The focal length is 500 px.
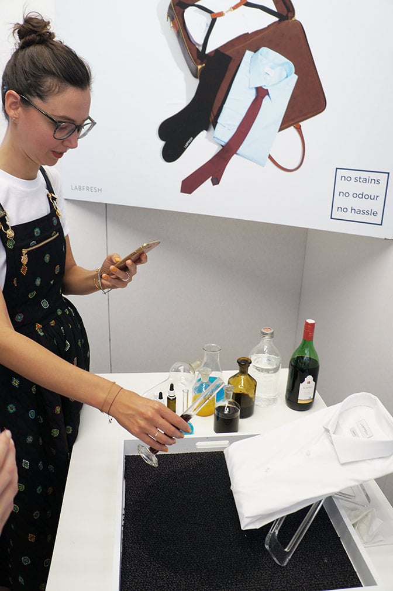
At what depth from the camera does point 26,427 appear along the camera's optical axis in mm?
1272

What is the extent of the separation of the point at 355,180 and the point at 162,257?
1.17 m

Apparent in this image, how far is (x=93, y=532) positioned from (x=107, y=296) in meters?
1.68

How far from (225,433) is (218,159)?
1.08 metres

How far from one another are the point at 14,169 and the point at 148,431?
2.48ft

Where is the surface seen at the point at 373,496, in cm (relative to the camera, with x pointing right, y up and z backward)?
(41, -46, -115)

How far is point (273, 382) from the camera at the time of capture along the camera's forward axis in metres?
1.43

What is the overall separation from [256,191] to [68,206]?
98 cm

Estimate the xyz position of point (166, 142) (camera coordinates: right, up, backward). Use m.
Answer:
(-0.12, 0.60, -1.97)

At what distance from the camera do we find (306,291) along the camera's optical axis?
258cm

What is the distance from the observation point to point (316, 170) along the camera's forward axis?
67.9 inches

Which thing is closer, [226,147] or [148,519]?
[148,519]

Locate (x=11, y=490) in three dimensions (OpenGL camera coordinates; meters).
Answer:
(-0.27, -0.28, -0.72)

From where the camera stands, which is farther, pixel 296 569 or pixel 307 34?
pixel 307 34

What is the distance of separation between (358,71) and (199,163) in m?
0.66

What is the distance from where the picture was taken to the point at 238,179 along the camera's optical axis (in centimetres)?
190

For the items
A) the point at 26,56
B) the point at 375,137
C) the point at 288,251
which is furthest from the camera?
the point at 288,251

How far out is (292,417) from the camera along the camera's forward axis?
1384 mm

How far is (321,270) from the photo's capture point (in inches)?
94.0

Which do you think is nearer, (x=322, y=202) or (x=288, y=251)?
(x=322, y=202)

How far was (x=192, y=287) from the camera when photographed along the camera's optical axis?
2.63 m

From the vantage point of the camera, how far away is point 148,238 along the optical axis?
254 centimetres

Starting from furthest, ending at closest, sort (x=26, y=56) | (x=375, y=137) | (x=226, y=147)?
(x=226, y=147) > (x=375, y=137) > (x=26, y=56)
